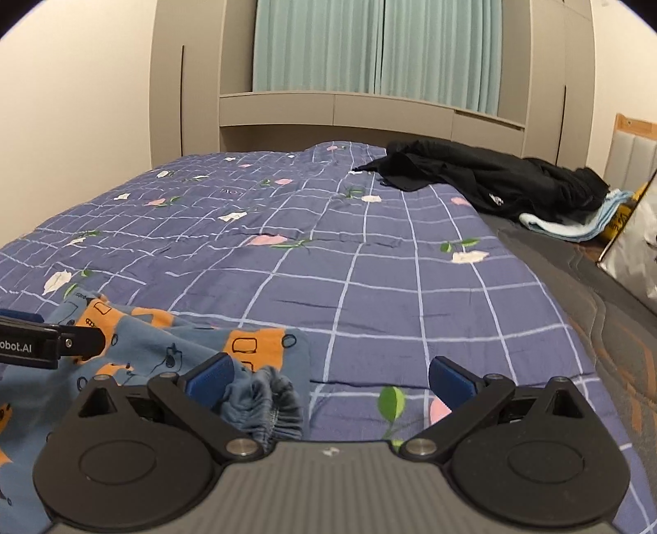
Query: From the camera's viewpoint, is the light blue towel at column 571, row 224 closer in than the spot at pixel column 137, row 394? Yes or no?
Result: No
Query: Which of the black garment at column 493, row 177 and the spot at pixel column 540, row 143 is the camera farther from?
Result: spot at pixel column 540, row 143
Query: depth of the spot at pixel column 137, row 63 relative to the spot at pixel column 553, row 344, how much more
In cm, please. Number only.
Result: 103.0
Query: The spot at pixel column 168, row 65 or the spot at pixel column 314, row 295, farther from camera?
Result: spot at pixel column 168, row 65
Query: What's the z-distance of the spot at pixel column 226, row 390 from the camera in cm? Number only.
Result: 11.3
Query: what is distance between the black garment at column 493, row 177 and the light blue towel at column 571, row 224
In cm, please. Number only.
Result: 25.7
